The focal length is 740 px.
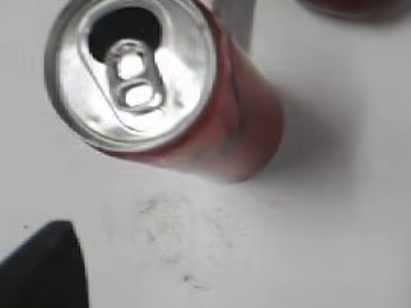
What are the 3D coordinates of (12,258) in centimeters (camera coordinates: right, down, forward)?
(-2.7, 1.4, 10.9)

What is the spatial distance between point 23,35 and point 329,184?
171 mm

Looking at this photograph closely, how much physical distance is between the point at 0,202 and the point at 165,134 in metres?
0.186

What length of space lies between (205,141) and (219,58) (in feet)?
0.093

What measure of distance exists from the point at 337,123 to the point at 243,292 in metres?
0.088

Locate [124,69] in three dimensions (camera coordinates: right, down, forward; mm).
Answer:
(-23, -25, 222)

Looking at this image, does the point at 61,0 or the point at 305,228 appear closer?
the point at 305,228

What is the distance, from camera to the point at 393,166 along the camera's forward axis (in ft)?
1.086

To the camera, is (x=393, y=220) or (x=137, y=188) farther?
(x=137, y=188)

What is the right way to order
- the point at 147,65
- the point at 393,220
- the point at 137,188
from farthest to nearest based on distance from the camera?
the point at 137,188, the point at 393,220, the point at 147,65

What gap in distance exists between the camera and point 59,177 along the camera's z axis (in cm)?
37.2

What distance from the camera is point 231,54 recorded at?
0.230 meters

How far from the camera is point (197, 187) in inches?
13.92

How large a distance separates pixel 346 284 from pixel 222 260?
5.8 cm

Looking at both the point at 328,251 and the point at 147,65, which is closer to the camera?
the point at 147,65

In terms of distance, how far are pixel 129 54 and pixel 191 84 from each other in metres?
0.021

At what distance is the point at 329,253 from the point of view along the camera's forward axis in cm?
33.5

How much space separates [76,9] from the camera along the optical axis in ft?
0.750

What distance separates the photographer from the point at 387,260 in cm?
32.8

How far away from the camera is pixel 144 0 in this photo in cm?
22.4

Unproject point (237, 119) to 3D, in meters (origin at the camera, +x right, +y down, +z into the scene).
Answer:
(0.011, -0.012, 0.251)

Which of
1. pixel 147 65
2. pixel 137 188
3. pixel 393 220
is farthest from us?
pixel 137 188

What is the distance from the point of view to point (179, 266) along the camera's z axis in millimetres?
352
